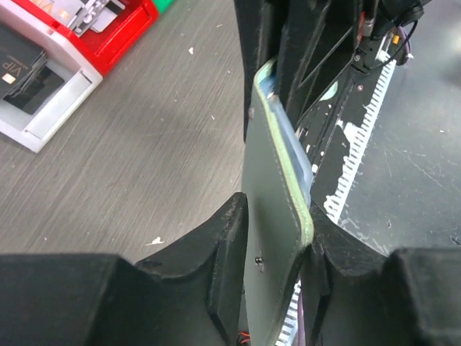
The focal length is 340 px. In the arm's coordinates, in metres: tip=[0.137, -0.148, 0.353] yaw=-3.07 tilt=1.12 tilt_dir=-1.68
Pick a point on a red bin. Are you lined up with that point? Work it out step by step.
Red bin: at (130, 3)
Where the gripper would land if lowered vertically: (270, 201)
Offset right in the image ≈ -0.099 m
Offset up in the image ≈ 0.297 m
Image right, in the arm's axes = (cos(yaw), sin(yaw)) = (cos(-3.07), sin(-3.07)) = (-0.997, -0.072)
Image up, in the arm's axes = (-sin(yaw), cos(yaw)) = (0.072, -0.997)
Move = offset right * image right + offset up * image up = -0.099 * (-0.997, -0.072) + 0.297 * (0.072, -0.997) = (0.120, -0.289) m
Target = tip + move = (0.137, -0.148) + (0.120, -0.289) = (0.257, -0.437) m
Length of the move = sqrt(0.120^2 + (-0.289)^2) = 0.313 m
Lined up (within 0.02 m)? 0.313 >= 0.02, so no
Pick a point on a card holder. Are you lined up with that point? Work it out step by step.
Card holder: at (271, 166)
Where the gripper would land if lowered vertically: (270, 201)
Offset right in the image ≈ -0.009 m
Offset up in the image ≈ 0.010 m
Image right, in the arm's axes = (cos(yaw), sin(yaw)) = (cos(-3.07), sin(-3.07)) = (-0.997, -0.072)
Image up, in the arm's axes = (-sin(yaw), cos(yaw)) = (0.072, -0.997)
Move = offset right * image right + offset up * image up = -0.009 * (-0.997, -0.072) + 0.010 * (0.072, -0.997) = (0.010, -0.009) m
Target = tip + move = (0.137, -0.148) + (0.010, -0.009) = (0.147, -0.157) m
Length of the move = sqrt(0.010^2 + (-0.009)^2) = 0.013 m
Lined up (within 0.02 m)? 0.013 < 0.02, so yes
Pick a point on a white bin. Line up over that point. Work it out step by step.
White bin: at (62, 105)
Where the gripper would land if lowered vertically: (270, 201)
Offset right in the image ≈ -0.158 m
Offset up in the image ≈ 0.134 m
Image right, in the arm's axes = (cos(yaw), sin(yaw)) = (cos(-3.07), sin(-3.07)) = (-0.997, -0.072)
Image up, in the arm's axes = (-sin(yaw), cos(yaw)) = (0.072, -0.997)
Move = offset right * image right + offset up * image up = -0.158 * (-0.997, -0.072) + 0.134 * (0.072, -0.997) = (0.167, -0.122) m
Target = tip + move = (0.137, -0.148) + (0.167, -0.122) = (0.304, -0.270) m
Length of the move = sqrt(0.167^2 + (-0.122)^2) = 0.207 m
Lined up to begin with (within 0.02 m)? 0.207 >= 0.02, so no
